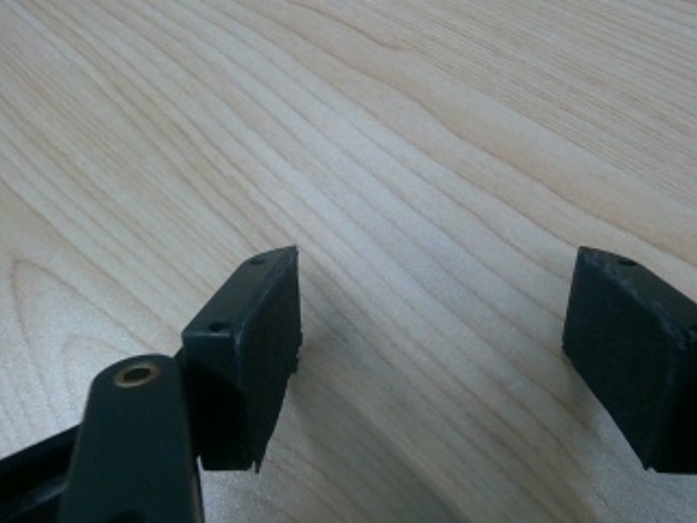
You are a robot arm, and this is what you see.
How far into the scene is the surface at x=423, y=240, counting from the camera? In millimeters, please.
122

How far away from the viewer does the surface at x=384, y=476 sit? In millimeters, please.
96

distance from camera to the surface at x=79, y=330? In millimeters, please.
121

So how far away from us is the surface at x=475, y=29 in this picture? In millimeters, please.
163

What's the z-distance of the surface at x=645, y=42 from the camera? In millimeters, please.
151

